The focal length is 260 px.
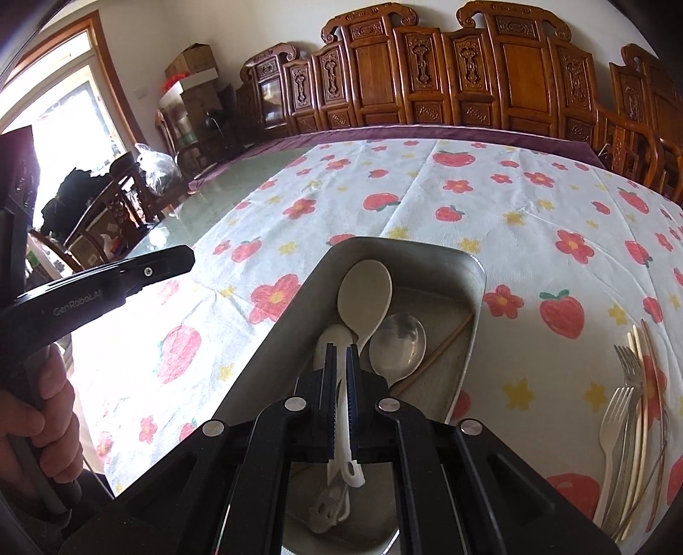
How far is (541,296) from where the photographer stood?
0.602 feet

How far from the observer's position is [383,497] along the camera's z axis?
12.3 cm

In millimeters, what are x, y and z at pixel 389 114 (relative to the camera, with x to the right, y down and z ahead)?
(232, -825, 1038)

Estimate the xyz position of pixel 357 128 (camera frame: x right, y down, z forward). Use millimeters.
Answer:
(84, -772, 1104)

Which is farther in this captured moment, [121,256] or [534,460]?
[121,256]

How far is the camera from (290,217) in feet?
1.246

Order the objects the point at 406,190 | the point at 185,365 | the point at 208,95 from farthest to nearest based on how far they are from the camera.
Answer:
the point at 208,95 > the point at 406,190 > the point at 185,365

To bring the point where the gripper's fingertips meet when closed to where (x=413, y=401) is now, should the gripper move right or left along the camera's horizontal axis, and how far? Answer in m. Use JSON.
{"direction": "right", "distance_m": 0.049}

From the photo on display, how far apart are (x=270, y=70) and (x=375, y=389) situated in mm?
1801

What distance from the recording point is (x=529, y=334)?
166 mm

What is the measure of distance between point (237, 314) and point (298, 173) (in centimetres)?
36.8

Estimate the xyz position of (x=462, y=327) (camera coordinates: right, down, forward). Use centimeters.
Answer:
(9.5, 3.0, 18.6)

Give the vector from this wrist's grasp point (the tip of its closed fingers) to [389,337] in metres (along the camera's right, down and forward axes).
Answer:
(0.036, 0.000, 0.061)

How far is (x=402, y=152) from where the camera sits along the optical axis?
0.468m

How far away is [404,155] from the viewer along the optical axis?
1.484 ft

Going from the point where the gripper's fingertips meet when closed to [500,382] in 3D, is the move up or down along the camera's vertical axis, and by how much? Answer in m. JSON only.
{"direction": "down", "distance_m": 0.030}

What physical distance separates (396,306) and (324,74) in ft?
4.678

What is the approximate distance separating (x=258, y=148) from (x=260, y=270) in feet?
4.571

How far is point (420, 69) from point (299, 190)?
0.974m

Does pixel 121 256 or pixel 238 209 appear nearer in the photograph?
pixel 238 209

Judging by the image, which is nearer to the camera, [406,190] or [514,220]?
[514,220]

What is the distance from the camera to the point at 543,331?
0.163 m

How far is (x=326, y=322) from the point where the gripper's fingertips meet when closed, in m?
0.093

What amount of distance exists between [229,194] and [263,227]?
0.279 metres

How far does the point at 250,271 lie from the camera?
12.39 inches

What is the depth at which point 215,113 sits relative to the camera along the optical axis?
4.229 feet

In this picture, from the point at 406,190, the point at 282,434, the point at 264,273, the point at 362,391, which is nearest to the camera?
the point at 282,434
